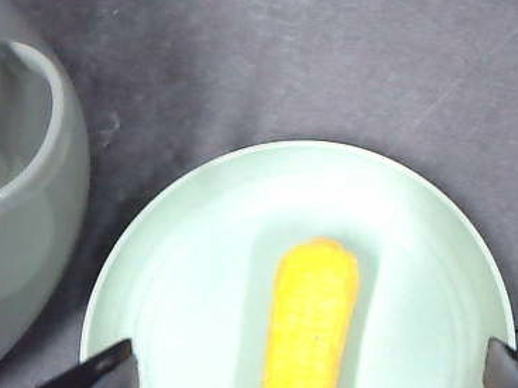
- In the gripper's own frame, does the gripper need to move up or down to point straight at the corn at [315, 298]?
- Down.
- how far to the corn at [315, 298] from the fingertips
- 0.151 m.
